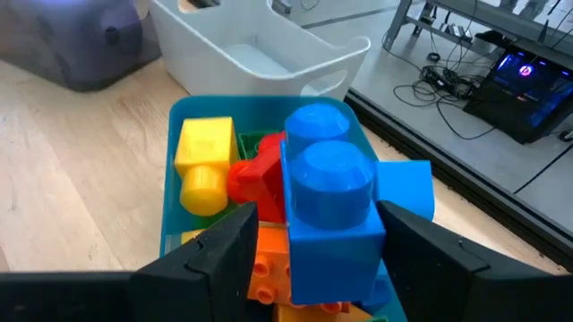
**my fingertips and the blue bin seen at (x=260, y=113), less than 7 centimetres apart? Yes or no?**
no

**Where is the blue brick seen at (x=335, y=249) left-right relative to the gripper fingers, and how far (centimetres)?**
I'd say 0.4 centimetres to the right.

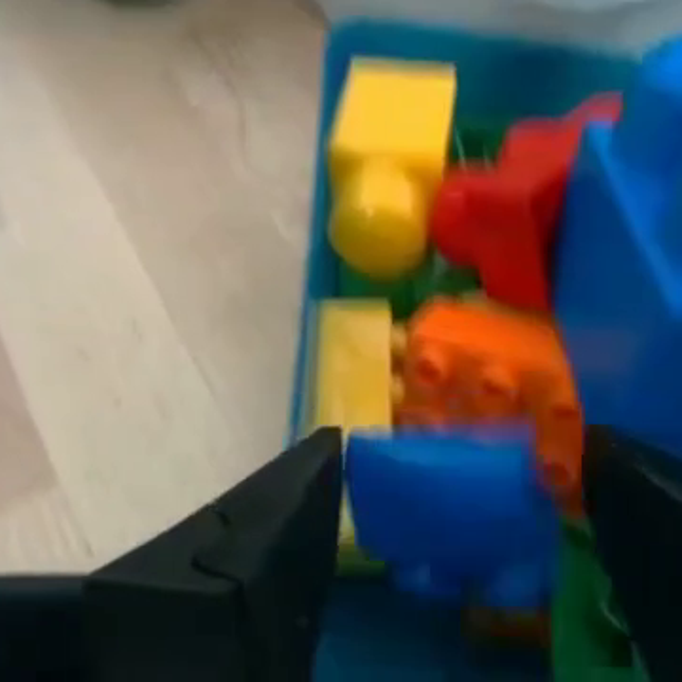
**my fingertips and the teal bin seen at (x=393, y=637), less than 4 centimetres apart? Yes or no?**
no

